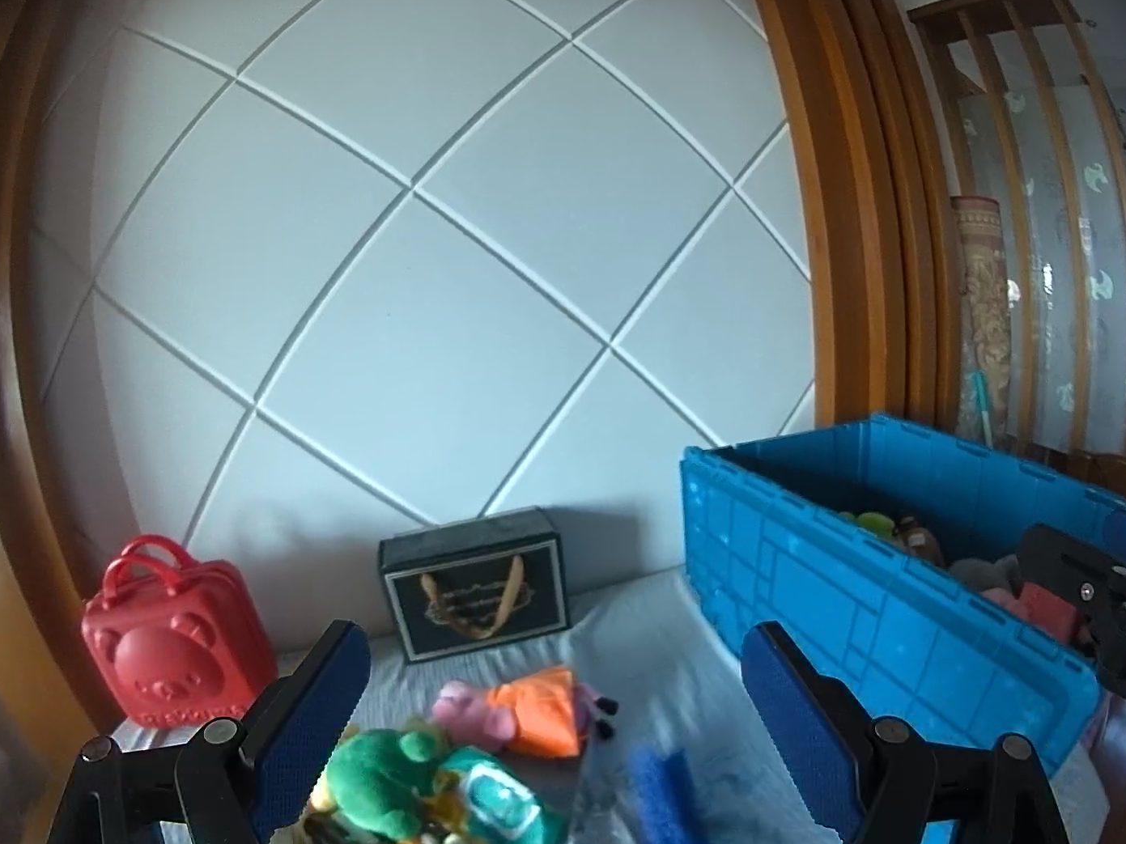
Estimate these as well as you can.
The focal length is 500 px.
1. How wide does the black box measure?
A: 12.5 centimetres B: 27.2 centimetres C: 5.8 centimetres
B
2. How far is the black box from me, looking through this camera?
A: 73.6 centimetres B: 454.2 centimetres C: 135.1 centimetres D: 247.7 centimetres
A
3. How far are the blue crate at pixel (924,649) and the black box at pixel (474,583) from each other?
A: 60.3 centimetres B: 14.2 centimetres C: 29.2 centimetres D: 124.4 centimetres
A
4. Estimate depth: the red case at pixel (177,642).
A: 51.6 centimetres B: 13.0 centimetres C: 25.9 centimetres
A
